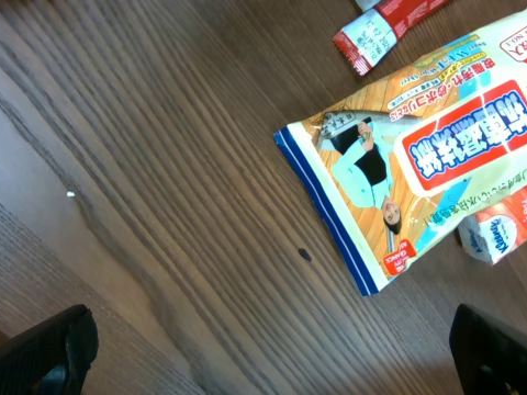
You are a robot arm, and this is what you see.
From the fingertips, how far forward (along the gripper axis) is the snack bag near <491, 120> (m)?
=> Estimated 0.163 meters.
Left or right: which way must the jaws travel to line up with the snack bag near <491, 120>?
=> Confirmed: right.
